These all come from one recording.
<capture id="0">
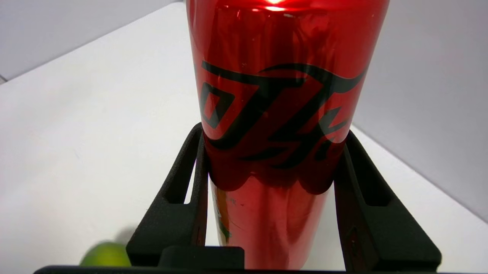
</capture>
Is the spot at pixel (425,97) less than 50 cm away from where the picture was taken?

yep

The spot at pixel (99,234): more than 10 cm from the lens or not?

yep

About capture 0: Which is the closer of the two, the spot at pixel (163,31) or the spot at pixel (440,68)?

the spot at pixel (440,68)

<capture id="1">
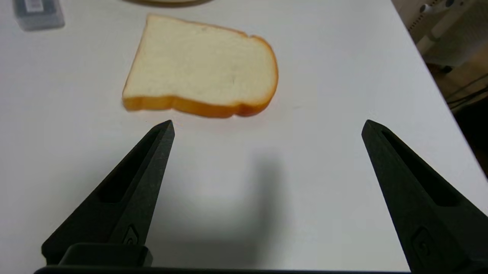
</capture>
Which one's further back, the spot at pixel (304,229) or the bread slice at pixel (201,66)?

the bread slice at pixel (201,66)

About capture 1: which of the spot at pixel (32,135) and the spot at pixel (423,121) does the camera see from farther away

the spot at pixel (423,121)

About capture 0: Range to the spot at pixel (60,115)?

42 cm

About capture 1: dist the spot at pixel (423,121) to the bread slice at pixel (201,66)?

26 cm

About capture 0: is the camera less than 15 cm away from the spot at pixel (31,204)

nope

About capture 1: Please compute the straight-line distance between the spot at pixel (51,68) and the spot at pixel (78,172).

11 cm

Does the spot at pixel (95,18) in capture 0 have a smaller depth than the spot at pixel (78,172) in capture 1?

nope

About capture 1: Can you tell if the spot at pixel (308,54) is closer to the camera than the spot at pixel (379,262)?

nope

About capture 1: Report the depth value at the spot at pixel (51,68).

22 cm

